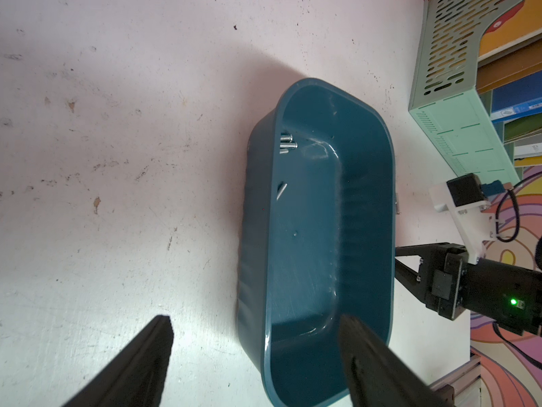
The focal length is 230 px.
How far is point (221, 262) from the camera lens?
0.659ft

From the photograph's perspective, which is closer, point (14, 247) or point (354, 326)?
point (354, 326)

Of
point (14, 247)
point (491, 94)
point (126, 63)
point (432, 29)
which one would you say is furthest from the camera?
point (432, 29)

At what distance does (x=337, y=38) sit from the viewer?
30.4 centimetres

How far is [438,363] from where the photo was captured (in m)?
0.468

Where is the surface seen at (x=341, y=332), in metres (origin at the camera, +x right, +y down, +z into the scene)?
(0.029, 0.050, 0.097)

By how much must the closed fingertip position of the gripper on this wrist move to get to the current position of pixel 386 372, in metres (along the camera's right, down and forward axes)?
(0.040, -0.004, -0.029)

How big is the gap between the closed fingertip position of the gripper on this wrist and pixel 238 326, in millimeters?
117

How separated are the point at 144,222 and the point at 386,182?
24.4cm

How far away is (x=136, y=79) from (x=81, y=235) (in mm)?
111

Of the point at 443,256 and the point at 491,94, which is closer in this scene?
the point at 443,256

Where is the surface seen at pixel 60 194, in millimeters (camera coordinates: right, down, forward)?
(-135, -5, 135)

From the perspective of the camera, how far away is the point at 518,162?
0.513 meters

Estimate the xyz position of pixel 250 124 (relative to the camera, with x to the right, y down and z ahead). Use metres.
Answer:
(-0.021, -0.073, 0.221)

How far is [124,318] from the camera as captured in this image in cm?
15.6

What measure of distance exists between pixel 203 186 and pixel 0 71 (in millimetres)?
137

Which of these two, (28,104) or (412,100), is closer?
(28,104)

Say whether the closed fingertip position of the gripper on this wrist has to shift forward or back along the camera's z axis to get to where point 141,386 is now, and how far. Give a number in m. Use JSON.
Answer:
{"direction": "back", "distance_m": 0.022}

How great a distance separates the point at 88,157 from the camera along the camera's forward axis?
144 millimetres

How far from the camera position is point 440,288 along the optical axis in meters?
0.277

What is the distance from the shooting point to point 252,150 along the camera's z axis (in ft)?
0.669

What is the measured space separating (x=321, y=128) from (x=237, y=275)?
0.176 m

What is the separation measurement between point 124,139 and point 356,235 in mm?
254

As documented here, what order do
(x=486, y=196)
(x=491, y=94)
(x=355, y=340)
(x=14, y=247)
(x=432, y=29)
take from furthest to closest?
(x=432, y=29)
(x=491, y=94)
(x=486, y=196)
(x=14, y=247)
(x=355, y=340)

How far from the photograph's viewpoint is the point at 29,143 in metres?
0.126

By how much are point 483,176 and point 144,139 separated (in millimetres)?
654

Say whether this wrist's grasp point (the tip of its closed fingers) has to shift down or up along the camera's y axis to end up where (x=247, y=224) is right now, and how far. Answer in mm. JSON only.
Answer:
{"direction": "up", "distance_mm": 32}
